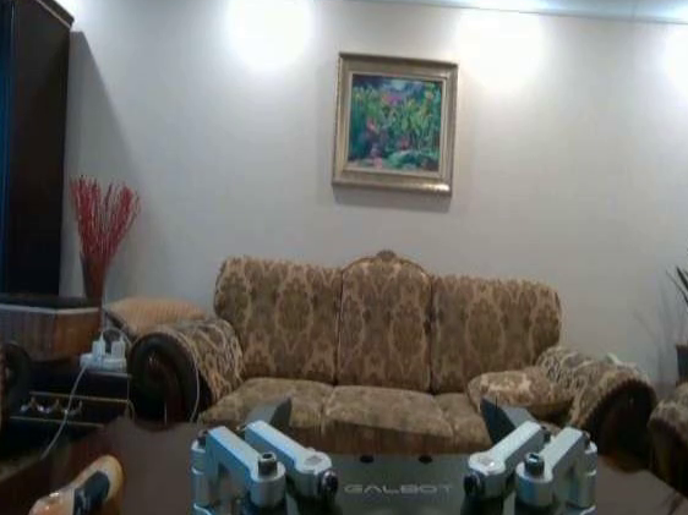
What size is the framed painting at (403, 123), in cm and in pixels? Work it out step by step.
Physical size: about 78.6 cm
Opposite edges: (336, 119), (454, 127)
Size in the image = sqrt((454 - 336)^2 + (127 - 119)^2) = 118 px
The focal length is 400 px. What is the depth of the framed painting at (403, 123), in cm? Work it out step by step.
Depth = focal length * physical size / size in the image = 400 * 78.6 / 118 = 266.4 cm
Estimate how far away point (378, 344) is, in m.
2.287
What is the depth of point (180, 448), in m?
1.117
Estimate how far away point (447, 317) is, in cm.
231.4
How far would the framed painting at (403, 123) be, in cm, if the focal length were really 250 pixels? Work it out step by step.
Depth = focal length * physical size / size in the image = 250 * 78.6 / 118 = 166.5 cm
